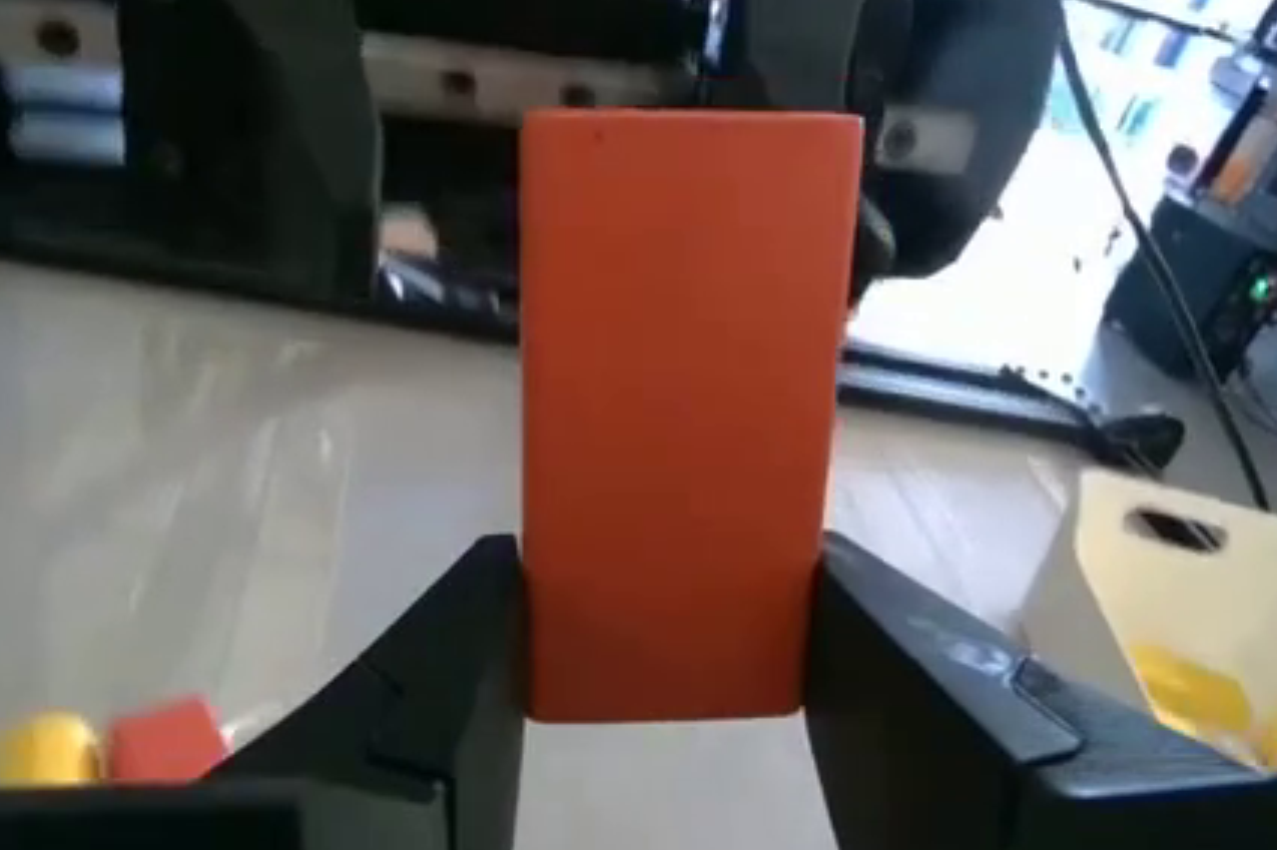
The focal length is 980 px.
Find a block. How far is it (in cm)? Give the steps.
Location: (686, 202)
Opposite edges: (691, 112), (691, 716)
Size in pixels = 716 - 112 = 604 px
True size ≈ 5.7 cm
Distance = focal length * true size / size in pixels = 980 * 5.7 / 604 = 9.2 cm
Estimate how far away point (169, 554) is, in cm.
39.3
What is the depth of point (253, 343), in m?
0.54
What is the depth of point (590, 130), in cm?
8.3
